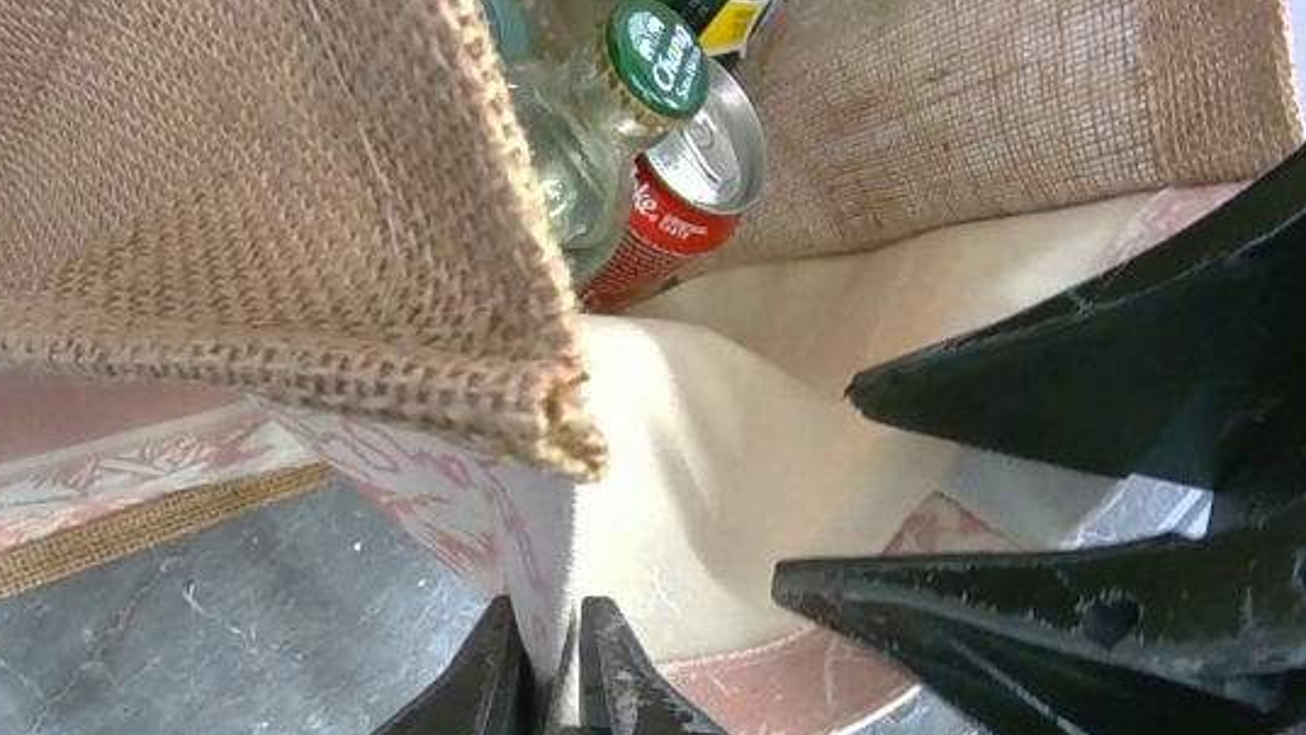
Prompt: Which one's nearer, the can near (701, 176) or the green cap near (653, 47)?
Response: The green cap, it seems.

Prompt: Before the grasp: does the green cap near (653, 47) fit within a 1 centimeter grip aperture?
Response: no

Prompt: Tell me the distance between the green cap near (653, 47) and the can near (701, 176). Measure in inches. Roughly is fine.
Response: About 3 inches, straight-line.

